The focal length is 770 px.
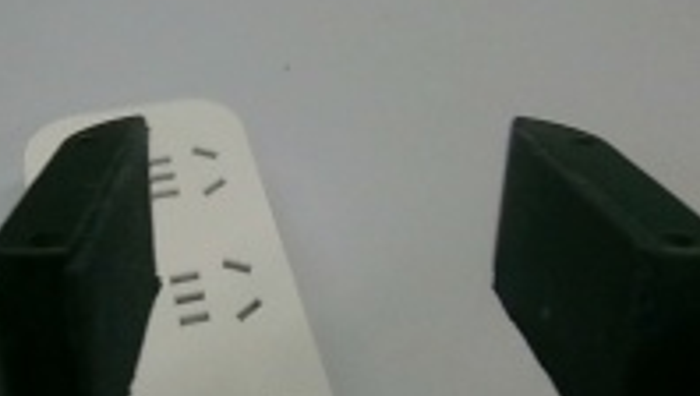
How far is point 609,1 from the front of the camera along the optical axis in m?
0.357

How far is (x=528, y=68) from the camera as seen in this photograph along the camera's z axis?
321 mm

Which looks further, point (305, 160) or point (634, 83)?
point (634, 83)

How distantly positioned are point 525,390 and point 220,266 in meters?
0.096

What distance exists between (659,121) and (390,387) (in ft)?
0.526

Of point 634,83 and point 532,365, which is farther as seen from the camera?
point 634,83

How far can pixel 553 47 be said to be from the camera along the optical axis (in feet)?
1.089

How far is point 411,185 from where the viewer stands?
0.274 metres

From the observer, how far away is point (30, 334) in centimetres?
7.6

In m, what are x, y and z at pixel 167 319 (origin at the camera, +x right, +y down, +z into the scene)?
(-0.047, 0.031, 0.194)

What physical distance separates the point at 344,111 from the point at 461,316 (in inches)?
3.74

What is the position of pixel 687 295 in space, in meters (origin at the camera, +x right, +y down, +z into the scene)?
(0.034, 0.010, 0.080)

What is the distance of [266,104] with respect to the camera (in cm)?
29.3

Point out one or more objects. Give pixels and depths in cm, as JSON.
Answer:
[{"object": "strip", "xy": [224, 387], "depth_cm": 18.4}]

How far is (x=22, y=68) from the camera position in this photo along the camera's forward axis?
0.953 ft

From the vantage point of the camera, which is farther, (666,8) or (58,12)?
(666,8)

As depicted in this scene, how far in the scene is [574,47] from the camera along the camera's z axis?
1.094ft

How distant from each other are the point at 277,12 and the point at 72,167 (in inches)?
9.80
